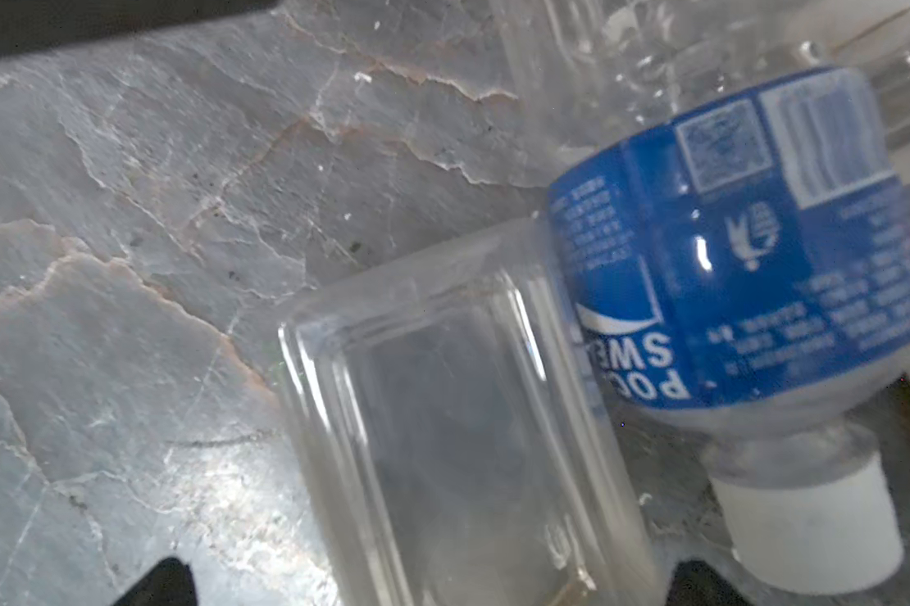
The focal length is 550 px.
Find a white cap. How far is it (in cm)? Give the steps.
Location: (815, 540)
Edges: (802, 486), (821, 593)
Size in pixels = √((821 - 802)² + (593 - 486)²) = 109 px
True size ≈ 2.0 cm
Distance = focal length × true size / size in pixels = 550 × 2.0 / 109 = 10.1 cm
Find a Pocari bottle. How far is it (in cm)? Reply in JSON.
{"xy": [743, 260], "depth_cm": 8.9}
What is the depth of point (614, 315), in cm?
10.5
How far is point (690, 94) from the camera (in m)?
0.092
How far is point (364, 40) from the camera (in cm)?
15.5
